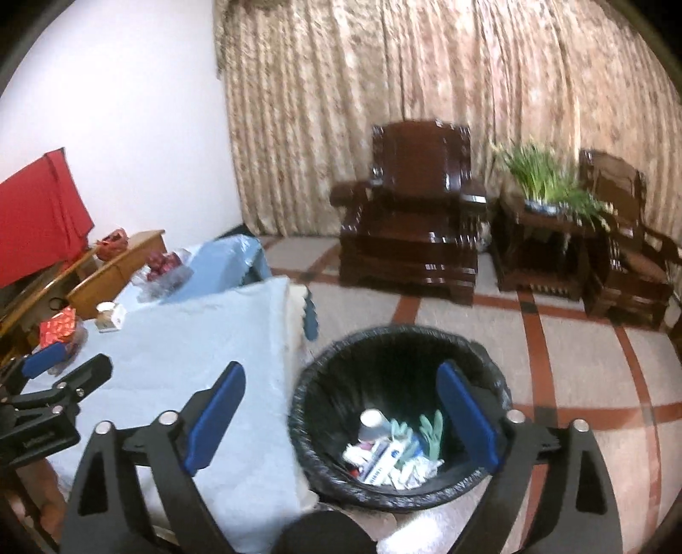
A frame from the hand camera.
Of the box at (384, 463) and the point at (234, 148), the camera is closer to the box at (384, 463).
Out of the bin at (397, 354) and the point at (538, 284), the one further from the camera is the point at (538, 284).
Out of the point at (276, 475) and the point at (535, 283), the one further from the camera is the point at (535, 283).
